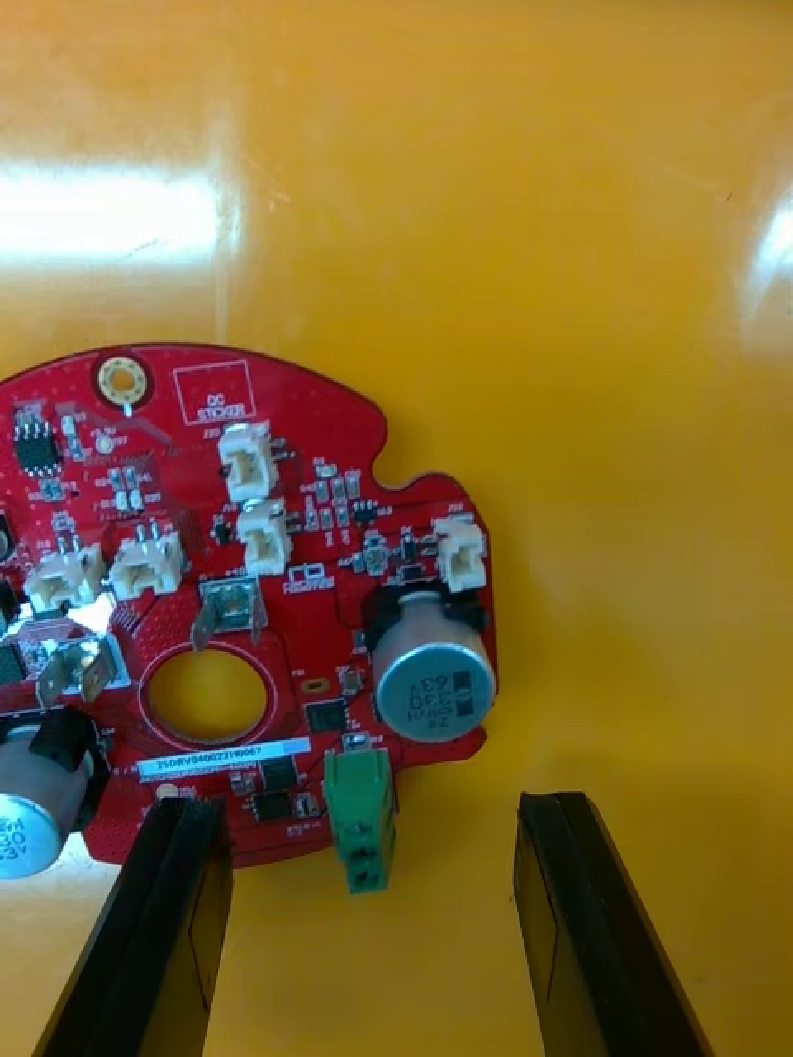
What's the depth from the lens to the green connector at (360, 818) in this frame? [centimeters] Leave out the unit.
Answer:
9.9
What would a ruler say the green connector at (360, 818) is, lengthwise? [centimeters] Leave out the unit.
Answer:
2.2
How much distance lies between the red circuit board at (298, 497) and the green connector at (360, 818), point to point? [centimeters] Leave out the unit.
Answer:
5.0
